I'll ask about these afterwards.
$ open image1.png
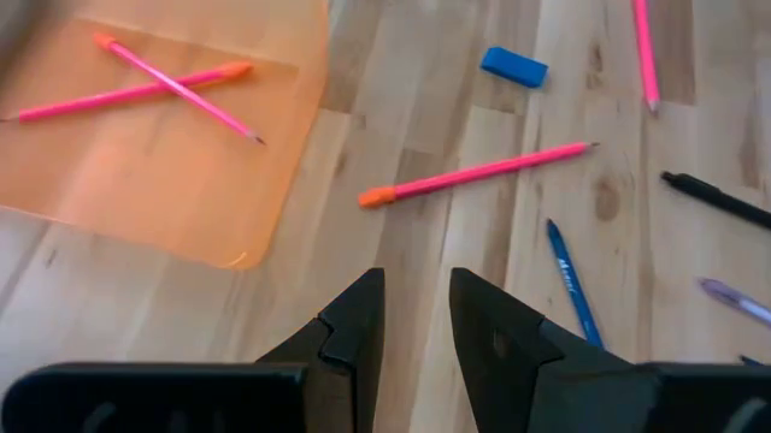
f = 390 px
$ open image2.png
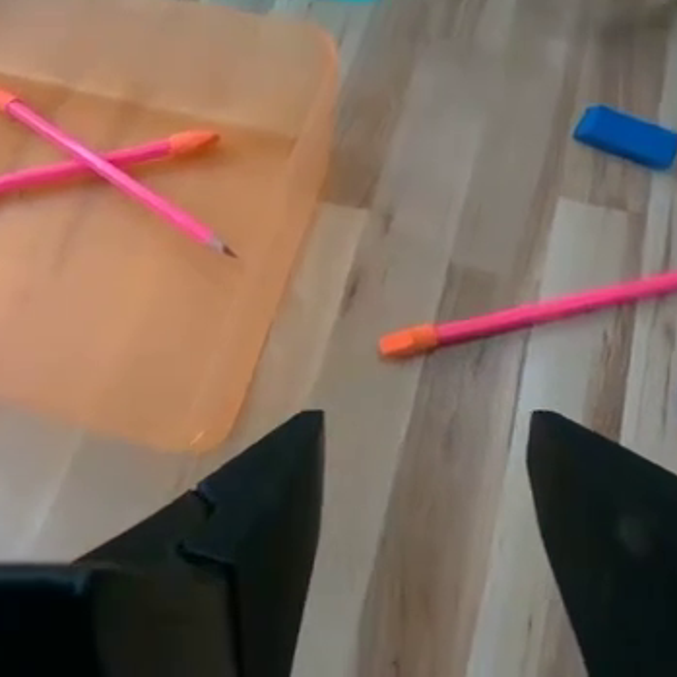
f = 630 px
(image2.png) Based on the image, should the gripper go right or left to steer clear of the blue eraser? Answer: left
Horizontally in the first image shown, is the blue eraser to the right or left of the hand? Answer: right
